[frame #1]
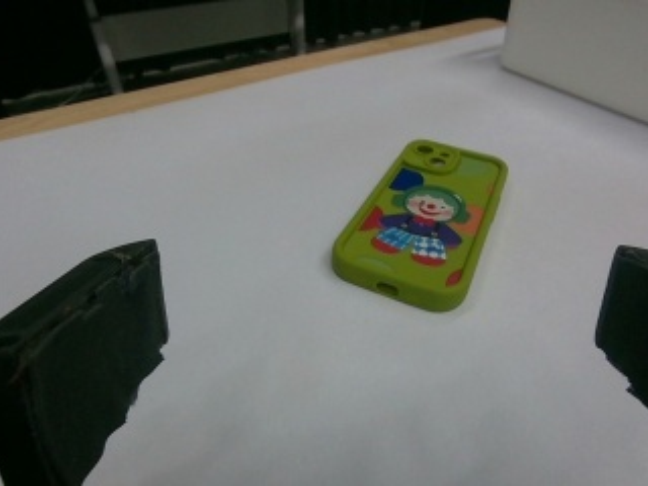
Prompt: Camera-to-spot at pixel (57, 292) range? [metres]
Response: 0.069 m

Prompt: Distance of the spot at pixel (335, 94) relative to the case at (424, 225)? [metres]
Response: 0.224 m

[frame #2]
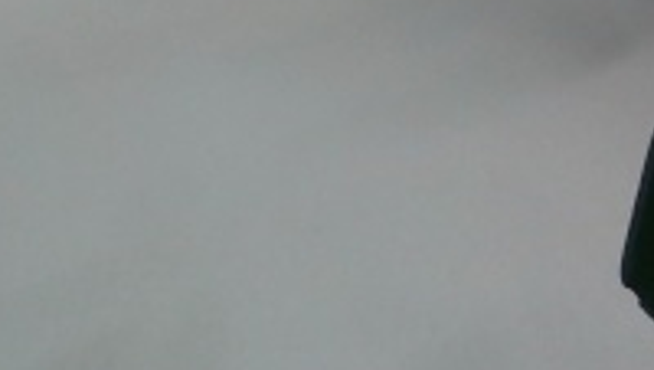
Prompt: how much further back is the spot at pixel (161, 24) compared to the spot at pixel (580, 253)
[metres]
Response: 0.081 m

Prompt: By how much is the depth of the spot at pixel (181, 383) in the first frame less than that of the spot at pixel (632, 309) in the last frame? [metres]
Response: 0.038 m

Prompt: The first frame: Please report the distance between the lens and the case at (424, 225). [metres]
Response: 0.257 m

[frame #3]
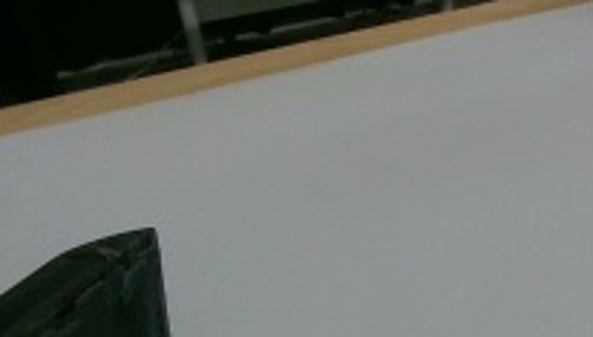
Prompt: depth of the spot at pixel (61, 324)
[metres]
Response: 0.071 m

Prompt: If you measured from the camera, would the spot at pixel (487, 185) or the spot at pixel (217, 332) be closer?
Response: The spot at pixel (217, 332)

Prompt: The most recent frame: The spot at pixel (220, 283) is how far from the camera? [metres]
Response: 0.269 m

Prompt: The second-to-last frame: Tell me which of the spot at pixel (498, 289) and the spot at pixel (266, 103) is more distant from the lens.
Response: The spot at pixel (266, 103)

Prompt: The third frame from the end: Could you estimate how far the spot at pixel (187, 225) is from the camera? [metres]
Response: 0.274 m

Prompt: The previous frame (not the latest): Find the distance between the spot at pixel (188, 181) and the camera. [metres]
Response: 0.250 m

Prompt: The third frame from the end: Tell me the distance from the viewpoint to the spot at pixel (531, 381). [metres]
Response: 0.192 m

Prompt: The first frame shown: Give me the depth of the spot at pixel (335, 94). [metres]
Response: 0.429 m

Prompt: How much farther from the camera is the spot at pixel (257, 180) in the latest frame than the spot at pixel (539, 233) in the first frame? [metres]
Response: 0.067 m

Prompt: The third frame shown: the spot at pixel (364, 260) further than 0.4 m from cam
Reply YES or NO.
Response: NO

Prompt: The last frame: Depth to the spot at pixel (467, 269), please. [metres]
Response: 0.252 m

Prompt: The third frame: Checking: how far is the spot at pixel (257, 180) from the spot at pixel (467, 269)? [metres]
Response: 0.127 m

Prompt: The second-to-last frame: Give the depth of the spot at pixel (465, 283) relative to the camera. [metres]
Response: 0.230 m

